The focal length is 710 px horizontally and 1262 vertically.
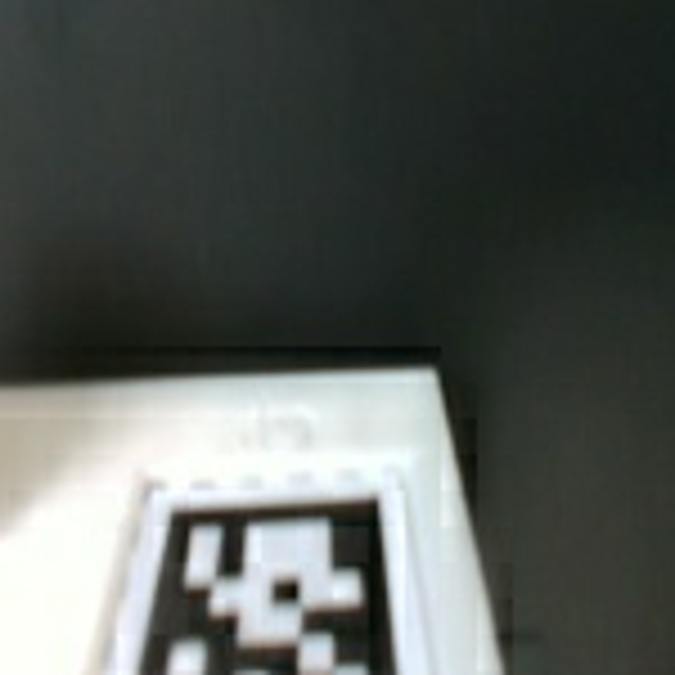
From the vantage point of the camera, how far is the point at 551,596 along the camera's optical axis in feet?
0.334

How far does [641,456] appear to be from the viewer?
99mm

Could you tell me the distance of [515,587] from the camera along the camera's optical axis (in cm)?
10.1

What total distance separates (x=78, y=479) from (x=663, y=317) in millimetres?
74

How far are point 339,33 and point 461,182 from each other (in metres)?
0.019

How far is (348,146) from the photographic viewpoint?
8.8 centimetres

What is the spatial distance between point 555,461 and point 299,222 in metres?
0.040

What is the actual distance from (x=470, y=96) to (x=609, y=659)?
5.2 centimetres

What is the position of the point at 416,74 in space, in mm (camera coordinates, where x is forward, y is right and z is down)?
(87, 10, -18)

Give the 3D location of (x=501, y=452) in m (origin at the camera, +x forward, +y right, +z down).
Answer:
(0.097, 0.022, 0.009)

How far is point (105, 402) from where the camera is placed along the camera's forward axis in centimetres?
8.4

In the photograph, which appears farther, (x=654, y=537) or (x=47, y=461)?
(x=654, y=537)

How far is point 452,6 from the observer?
8.6cm

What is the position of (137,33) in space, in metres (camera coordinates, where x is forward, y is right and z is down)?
(0.083, -0.024, -0.020)

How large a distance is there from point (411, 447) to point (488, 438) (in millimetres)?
23

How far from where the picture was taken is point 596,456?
3.88 inches

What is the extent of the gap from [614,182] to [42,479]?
71 millimetres

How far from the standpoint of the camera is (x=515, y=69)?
88mm

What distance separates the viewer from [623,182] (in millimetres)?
91
